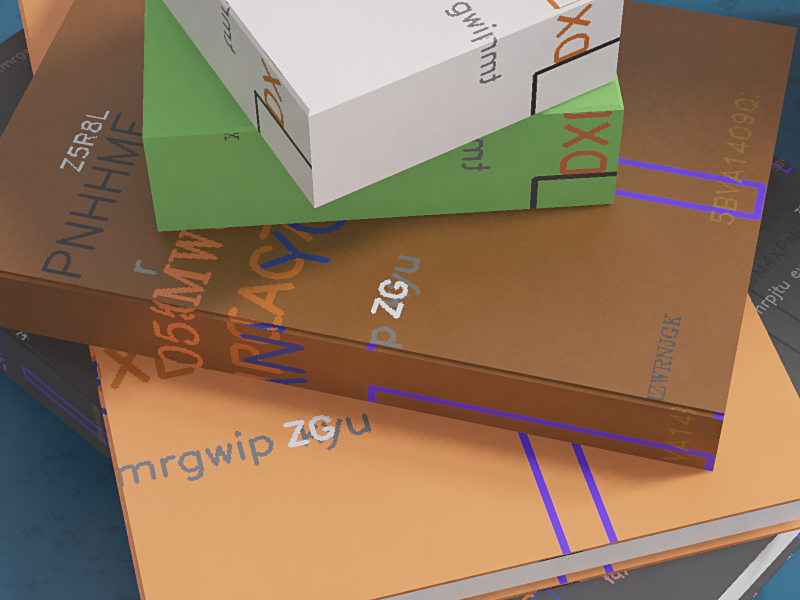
Operator: What's the straight distance from the surface at (150, 138) over to the surface at (433, 378) in centimetres? Digits only.
Robot: 7.9
Operator: What's the straight distance from the surface at (726, 309) over to the surface at (327, 347) in centimetres? Digits only.
Robot: 8.7
Operator: What's the straight distance from the surface at (234, 146) over to the surface at (59, 481) in centimetres? Digits only.
Robot: 9.9
Operator: Looking at this photo, what's the depth of the surface at (221, 436) in centimetres? Digits only.
Robot: 42.3
Operator: Please report the distance between the lens and the surface at (234, 146). Use centimetres. Digits only.
Robot: 41.4
Operator: What's the range from the camera to the surface at (433, 378) in centimetres? Digits only.
Robot: 41.6
Operator: Less than 17 centimeters between the lens and the surface at (150, 138)?
Robot: Nope
Operator: What depth would a depth sensor at the camera report for the surface at (327, 347) in centimetres? Digits only.
Robot: 41.7
